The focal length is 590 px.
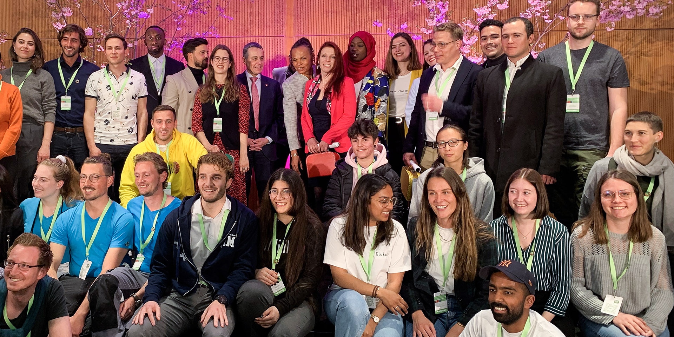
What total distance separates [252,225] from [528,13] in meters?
4.50

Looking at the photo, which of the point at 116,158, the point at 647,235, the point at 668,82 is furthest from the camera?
the point at 668,82

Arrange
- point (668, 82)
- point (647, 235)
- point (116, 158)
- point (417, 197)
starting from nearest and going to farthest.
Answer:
1. point (647, 235)
2. point (417, 197)
3. point (116, 158)
4. point (668, 82)

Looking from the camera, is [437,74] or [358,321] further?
[437,74]

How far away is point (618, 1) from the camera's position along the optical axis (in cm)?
628

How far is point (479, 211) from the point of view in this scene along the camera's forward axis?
361 centimetres

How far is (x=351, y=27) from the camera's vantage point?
6875 millimetres

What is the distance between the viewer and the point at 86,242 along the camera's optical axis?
3611 millimetres

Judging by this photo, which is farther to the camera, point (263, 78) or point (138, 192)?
point (263, 78)

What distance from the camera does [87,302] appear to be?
330 centimetres

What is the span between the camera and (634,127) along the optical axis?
3.44 m

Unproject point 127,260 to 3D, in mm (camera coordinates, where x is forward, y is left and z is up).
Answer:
(3738, 1333, -590)

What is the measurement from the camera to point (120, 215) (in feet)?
12.0

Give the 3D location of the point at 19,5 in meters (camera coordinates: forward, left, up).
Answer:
(7.19, 3.90, 2.00)

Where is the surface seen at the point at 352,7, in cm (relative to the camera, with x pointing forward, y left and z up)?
(685, -18, 188)

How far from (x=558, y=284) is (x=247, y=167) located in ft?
8.20

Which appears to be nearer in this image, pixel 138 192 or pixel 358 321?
pixel 358 321

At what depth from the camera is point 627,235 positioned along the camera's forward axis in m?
3.14

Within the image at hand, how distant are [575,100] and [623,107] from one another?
29cm

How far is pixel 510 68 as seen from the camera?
3748 millimetres

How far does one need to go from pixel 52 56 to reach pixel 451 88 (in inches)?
216

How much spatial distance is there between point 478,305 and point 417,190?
910 mm

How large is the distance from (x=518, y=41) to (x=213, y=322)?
246 cm
